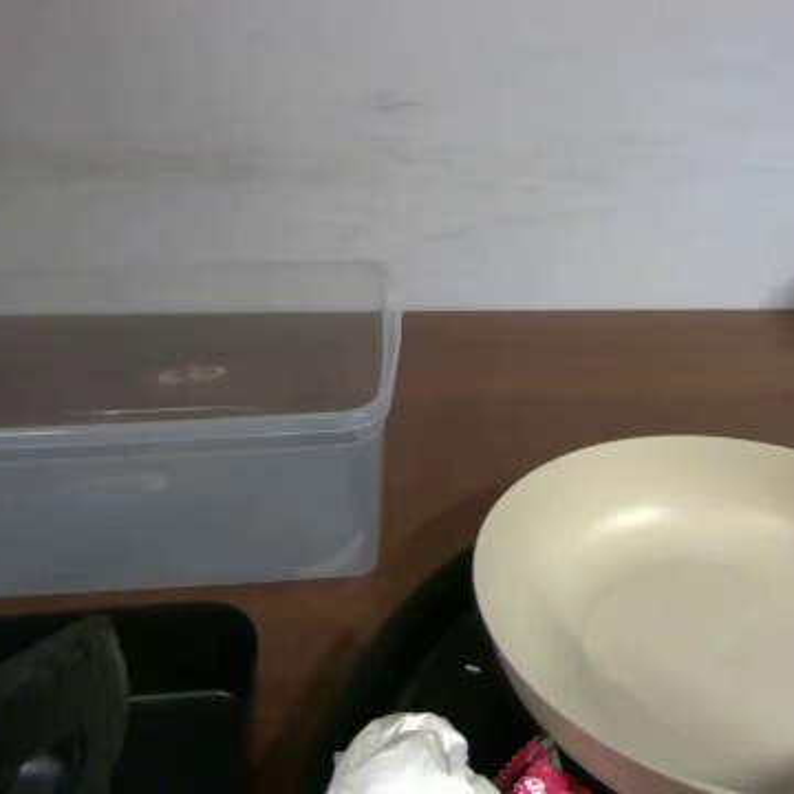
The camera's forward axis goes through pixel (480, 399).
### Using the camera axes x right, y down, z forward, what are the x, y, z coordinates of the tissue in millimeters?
(-20, 106, 211)

